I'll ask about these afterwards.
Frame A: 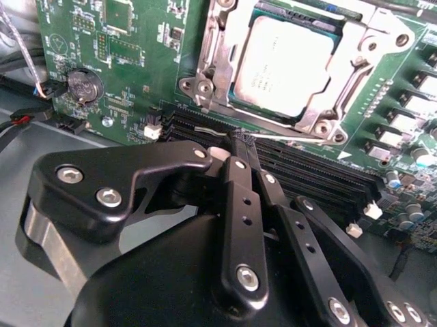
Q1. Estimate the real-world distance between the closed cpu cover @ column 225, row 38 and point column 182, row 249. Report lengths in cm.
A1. 11

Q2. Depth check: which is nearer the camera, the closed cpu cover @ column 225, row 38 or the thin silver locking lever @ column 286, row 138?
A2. closed cpu cover

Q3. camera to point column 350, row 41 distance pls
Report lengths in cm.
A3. 12

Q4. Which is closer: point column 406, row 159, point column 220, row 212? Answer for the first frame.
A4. point column 220, row 212

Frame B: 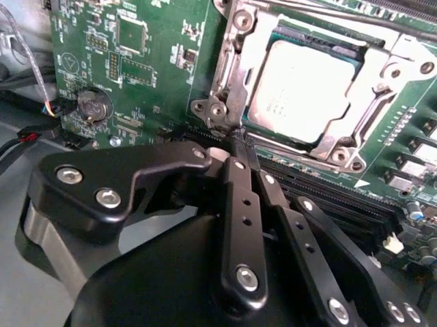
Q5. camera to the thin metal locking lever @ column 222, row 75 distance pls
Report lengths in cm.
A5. 14

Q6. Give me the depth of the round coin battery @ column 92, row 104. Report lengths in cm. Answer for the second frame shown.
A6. 17

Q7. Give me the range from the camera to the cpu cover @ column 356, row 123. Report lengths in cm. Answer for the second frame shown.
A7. 13

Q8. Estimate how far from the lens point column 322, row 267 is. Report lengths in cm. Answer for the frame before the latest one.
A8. 8

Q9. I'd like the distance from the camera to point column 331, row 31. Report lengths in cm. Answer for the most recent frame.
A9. 12

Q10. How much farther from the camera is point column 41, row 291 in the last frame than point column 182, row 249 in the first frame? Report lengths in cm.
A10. 5

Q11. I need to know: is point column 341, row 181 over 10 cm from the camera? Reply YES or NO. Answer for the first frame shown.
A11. YES

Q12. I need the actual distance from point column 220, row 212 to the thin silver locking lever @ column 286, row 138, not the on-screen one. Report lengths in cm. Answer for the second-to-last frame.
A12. 9

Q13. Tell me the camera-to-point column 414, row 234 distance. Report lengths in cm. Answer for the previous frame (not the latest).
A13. 19

